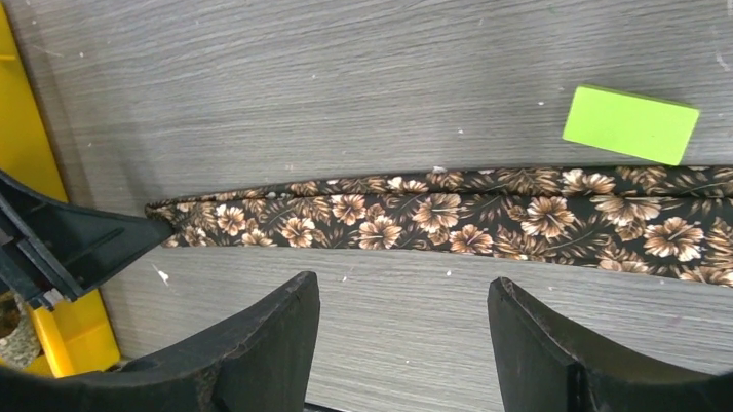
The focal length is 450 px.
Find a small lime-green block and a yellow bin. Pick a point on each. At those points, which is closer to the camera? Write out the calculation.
Small lime-green block: pixel (623, 123), depth ≈ 19.1 cm
Yellow bin: pixel (73, 329), depth ≈ 40.9 cm
Comparison: 19.1 < 40.9
Closer to the camera: small lime-green block
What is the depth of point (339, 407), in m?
0.352
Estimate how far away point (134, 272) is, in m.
0.408
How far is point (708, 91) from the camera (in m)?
0.195
